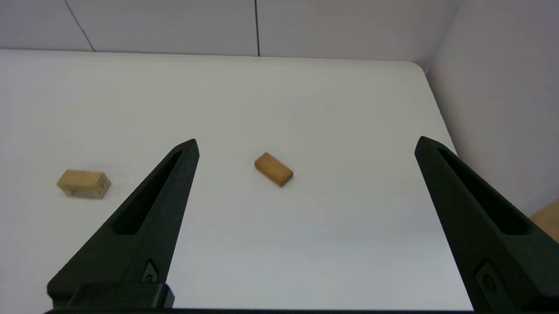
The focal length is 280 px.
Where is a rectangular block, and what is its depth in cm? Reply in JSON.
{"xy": [268, 165], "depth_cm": 44.0}
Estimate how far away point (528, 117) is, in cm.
36.3
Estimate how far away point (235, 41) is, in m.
0.601
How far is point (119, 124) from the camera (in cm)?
51.7
